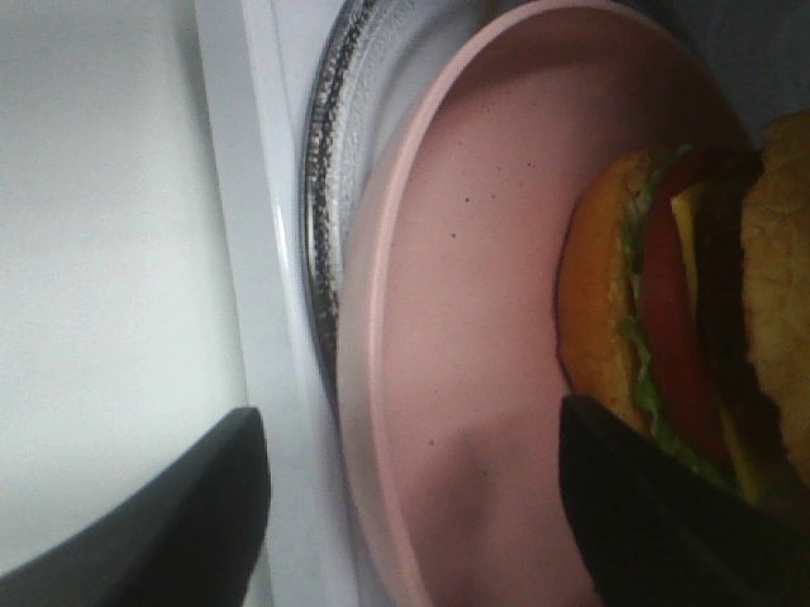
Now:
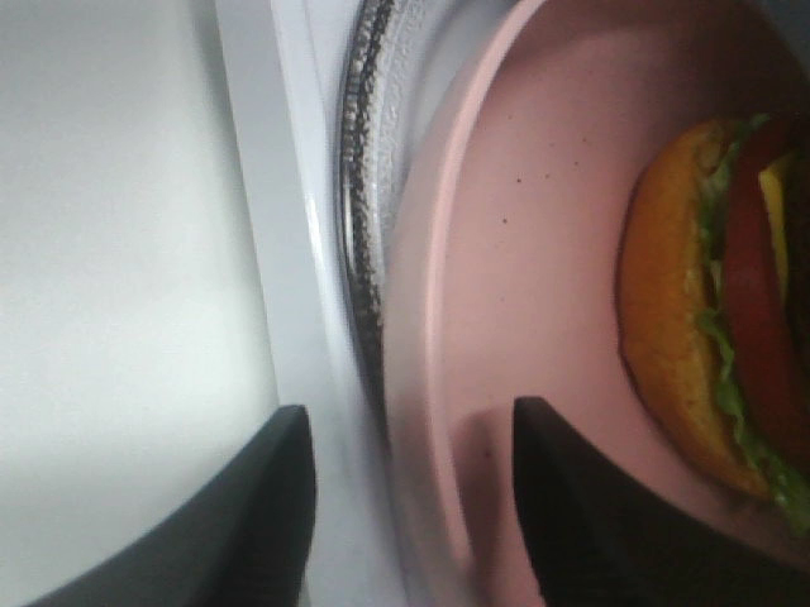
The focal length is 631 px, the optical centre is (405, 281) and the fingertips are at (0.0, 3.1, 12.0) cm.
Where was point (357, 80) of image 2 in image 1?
[322, 110]
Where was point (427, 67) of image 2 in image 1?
[387, 96]
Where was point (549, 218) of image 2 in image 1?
[495, 233]
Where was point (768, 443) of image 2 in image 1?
[681, 437]
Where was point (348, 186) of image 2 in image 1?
[311, 203]
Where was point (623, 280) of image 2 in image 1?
[560, 290]
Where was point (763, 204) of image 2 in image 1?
[675, 225]
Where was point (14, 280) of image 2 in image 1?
[6, 279]
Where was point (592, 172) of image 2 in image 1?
[536, 192]
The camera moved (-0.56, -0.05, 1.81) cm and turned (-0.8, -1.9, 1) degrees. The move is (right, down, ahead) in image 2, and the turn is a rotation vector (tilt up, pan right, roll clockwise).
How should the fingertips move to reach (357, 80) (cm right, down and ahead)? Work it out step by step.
Match in image 1: (322, 110)
Lens distortion: small
With the camera's turn undone = (322, 110) rotated by (0.8, 1.9, -1) degrees = (340, 102)
Shift in y = 102 − 80 = 22 px
Pixels from centre = 102 − 281 = -179 px
Depth = (focal length × move down − pixels from centre × move ahead) / shift = (631 × (-0.05) − (-179) × 1.81) / 22 = (-31.55 − (-323.99)) / 22 = 292.44 / 22 = 13.3 cm
Right of the camera = (x − centre x) × depth / focal length = (357 − 405) × 13.3 / 631 = -1.0 cm
Down from the camera = (y − centre y) × depth / focal length = (80 − 281) × 13.3 / 631 = -4.2 cm
Offset = (right, down, depth) − fingertips = (-1.0, -4.2, 13.3) − (0.0, 3.1, 12.0) = (-1.0, -7.3, 1.3) cm
Between the fingers? no
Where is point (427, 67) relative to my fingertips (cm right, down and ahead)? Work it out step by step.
Match in image 1: (387, 96)
Lens distortion: small
With the camera's turn undone = (387, 96) rotated by (0.8, 1.9, -1) degrees = (405, 87)
Shift in x = 405 − 427 = -22 px
Pixels from centre = 405 − 405 = 0 px
Depth = (focal length × move right − pixels from centre × move ahead) / shift = (631 × (-0.56) − 0 × 1.81) / (-22) = (-353.36 − 0) / (-22) = -353.36 / (-22) = 16.1 cm
Right of the camera = (x − centre x) × depth / focal length = (427 − 405) × 16.1 / 631 = 0.6 cm
Down from the camera = (y − centre y) × depth / focal length = (67 − 281) × 16.1 / 631 = -5.5 cm
Offset = (right, down, depth) − fingertips = (0.6, -5.5, 16.1) − (0.0, 3.1, 12.0) = (0.6, -8.6, 4.1) cm
Between the fingers? no
